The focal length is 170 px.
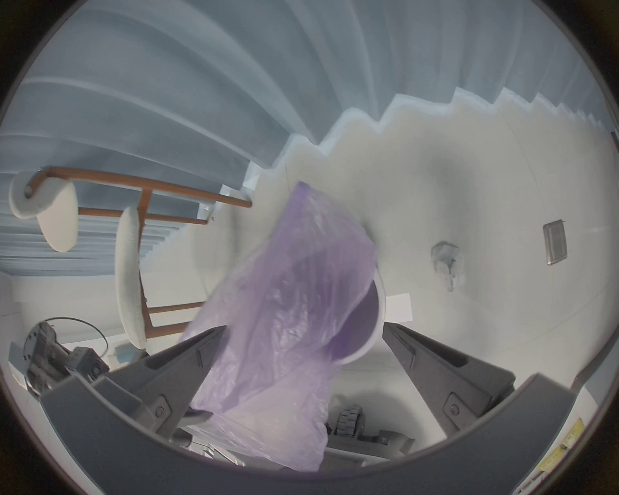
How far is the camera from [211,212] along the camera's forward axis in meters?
0.767

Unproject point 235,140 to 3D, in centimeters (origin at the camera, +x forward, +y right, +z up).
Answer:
(39.2, -20.3, 29.6)

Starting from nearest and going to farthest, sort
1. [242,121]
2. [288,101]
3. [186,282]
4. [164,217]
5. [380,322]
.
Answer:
[380,322] → [288,101] → [242,121] → [164,217] → [186,282]

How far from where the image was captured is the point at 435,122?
1.087ft

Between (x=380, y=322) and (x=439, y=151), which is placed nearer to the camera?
(x=380, y=322)

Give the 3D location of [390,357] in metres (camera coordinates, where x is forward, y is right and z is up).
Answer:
(0.404, 0.239, -0.318)

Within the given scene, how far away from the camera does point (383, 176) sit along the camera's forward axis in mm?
417

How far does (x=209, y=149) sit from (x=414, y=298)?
75.4 centimetres

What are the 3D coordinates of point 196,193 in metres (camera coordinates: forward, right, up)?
(0.432, -0.336, 0.164)

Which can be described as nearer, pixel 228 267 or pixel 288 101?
pixel 288 101

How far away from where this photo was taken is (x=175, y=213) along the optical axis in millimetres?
662

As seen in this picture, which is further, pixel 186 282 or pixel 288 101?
pixel 186 282

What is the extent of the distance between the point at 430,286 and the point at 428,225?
158 millimetres

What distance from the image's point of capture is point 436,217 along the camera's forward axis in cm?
36.3

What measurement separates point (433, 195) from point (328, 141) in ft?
1.162

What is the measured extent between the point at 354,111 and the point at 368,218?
0.356 m

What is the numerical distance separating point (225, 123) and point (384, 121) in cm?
44.8

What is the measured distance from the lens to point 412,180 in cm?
38.5

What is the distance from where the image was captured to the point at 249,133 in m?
0.407

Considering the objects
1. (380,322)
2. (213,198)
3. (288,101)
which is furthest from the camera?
(213,198)

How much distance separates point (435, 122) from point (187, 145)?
72.5 centimetres

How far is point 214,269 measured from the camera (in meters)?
0.750

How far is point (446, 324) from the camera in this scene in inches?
13.46
